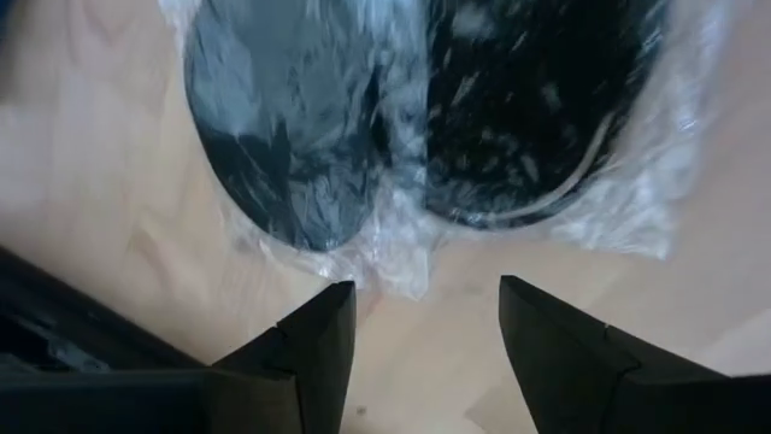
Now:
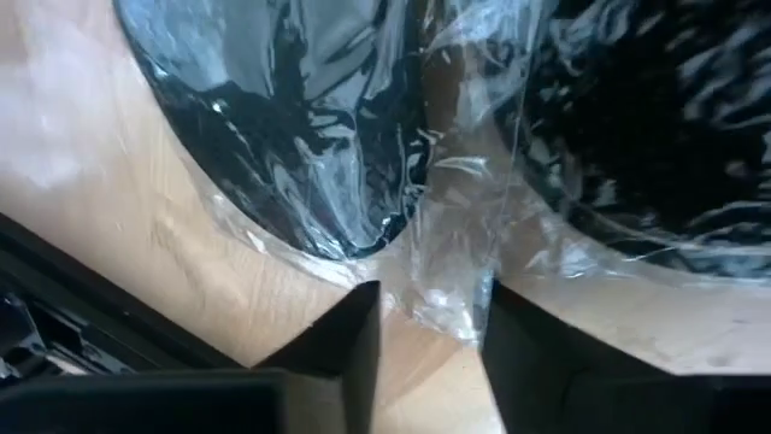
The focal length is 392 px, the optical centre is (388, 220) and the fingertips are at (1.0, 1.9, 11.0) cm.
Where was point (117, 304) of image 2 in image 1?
[82, 307]
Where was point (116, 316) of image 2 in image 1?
[79, 314]
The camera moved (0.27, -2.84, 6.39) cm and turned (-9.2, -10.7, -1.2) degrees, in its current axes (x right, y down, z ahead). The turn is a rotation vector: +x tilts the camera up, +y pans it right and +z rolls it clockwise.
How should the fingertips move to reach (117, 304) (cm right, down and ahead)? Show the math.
In image 1: (82, 307)
Lens distortion: small
Without the rotation = (82, 307) rotated by (9.2, 10.7, 1.2) degrees = (189, 232)
Disparity in x = 189 − 117 = 72 px
Pixels from centre = 189 − 388 = -199 px
Depth = (focal length × move right − pixels from centre × move ahead) ÷ disparity = (392 × 0.27 − (-199) × 6.39) ÷ 72 = (105.84 − (-1271.61)) ÷ 72 = 1377.45 ÷ 72 = 19.1 cm
Right of the camera ≈ -13.4 cm
Down from the camera ≈ 4.1 cm
From the fingertips = (right, down, depth) − fingertips = (-13.4, 4.1, 19.1) − (1.0, 1.9, 11.0) = (-14.4, 2.2, 8.1) cm
Between the fingers? no
